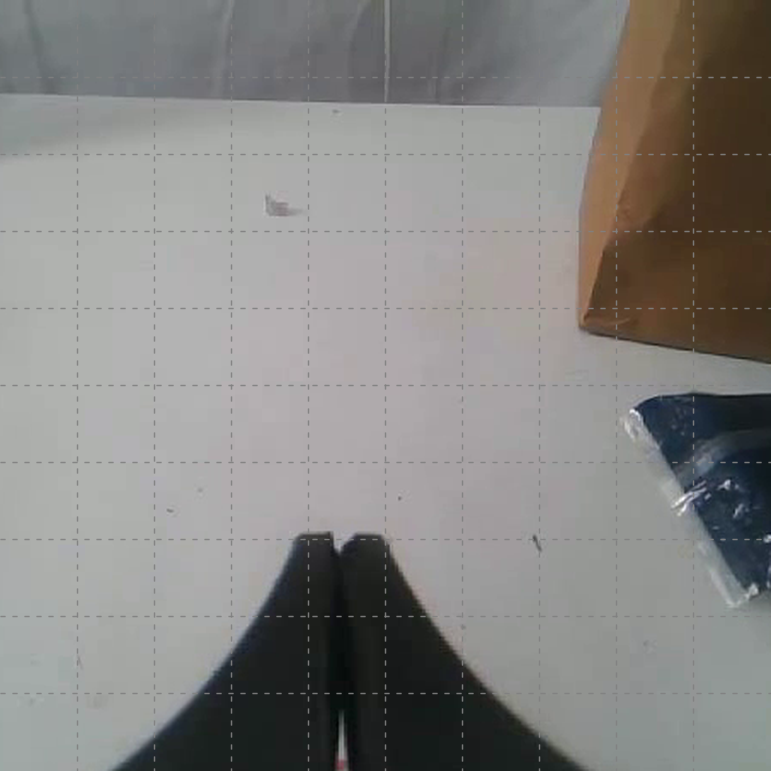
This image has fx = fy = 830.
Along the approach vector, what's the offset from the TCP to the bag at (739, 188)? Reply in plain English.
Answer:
Approximately 252 mm.
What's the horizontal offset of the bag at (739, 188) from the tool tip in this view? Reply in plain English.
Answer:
Close to 168 mm to the right.
